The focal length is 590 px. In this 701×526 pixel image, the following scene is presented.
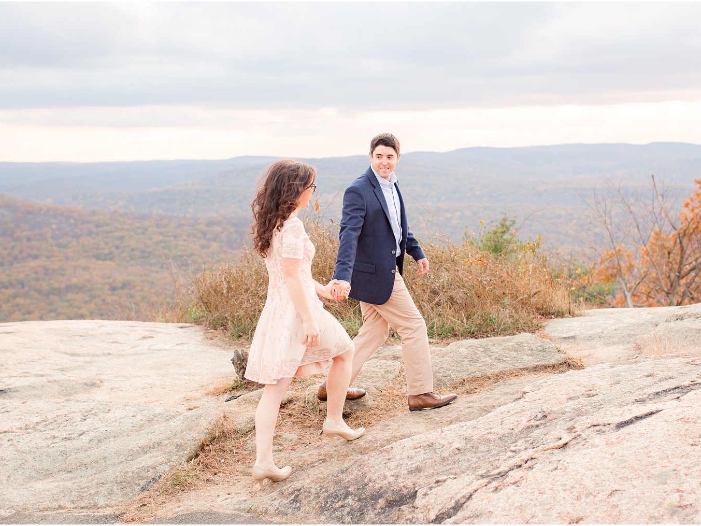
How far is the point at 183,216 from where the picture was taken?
5991cm

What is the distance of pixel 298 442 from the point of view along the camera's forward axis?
3924 mm

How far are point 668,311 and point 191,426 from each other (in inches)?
205

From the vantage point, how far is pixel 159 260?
45398 millimetres

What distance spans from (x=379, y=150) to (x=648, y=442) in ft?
7.18

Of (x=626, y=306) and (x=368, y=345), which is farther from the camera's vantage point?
(x=626, y=306)

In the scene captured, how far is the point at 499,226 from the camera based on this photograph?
38.8ft

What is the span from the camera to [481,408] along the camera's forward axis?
3730 millimetres

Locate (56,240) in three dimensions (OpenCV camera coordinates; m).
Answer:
(-30.92, -2.40, 62.09)

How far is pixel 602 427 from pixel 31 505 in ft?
10.6

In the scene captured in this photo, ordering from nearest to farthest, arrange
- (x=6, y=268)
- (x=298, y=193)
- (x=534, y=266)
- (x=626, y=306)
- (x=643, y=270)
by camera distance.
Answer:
(x=298, y=193) → (x=534, y=266) → (x=626, y=306) → (x=643, y=270) → (x=6, y=268)

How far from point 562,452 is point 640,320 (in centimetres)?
402

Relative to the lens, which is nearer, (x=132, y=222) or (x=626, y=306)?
(x=626, y=306)

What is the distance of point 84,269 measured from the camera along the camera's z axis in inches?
2016

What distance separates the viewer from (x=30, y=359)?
21.0 ft

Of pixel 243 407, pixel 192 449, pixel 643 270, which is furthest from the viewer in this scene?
pixel 643 270

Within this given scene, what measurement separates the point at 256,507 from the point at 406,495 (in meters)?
0.81

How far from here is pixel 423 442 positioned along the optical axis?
10.6 ft

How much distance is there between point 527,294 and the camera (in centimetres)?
664

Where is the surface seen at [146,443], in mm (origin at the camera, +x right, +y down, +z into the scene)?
(-1390, 1231, 4020)

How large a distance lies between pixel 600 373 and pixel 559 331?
2.42 m

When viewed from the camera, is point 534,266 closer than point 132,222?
Yes

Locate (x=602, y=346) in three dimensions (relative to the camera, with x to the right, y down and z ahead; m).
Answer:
(2.36, 0.79, 5.51)
